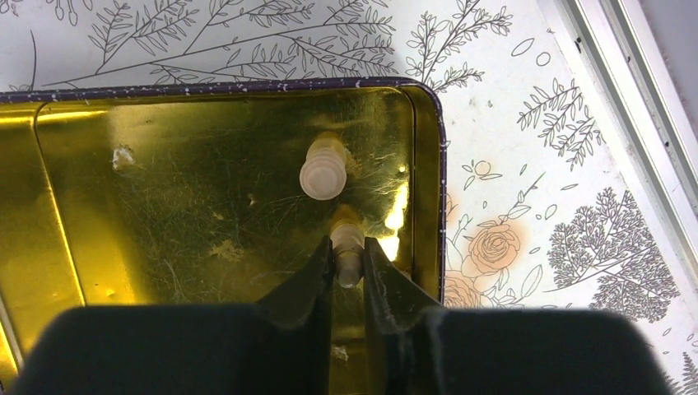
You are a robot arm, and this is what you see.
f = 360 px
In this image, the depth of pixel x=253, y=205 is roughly 6.7in.
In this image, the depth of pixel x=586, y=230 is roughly 7.3in.
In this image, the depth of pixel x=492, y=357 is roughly 1.2in.
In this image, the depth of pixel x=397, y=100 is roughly 6.3in.
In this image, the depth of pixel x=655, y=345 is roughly 8.2in.
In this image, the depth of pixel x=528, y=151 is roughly 6.8in.
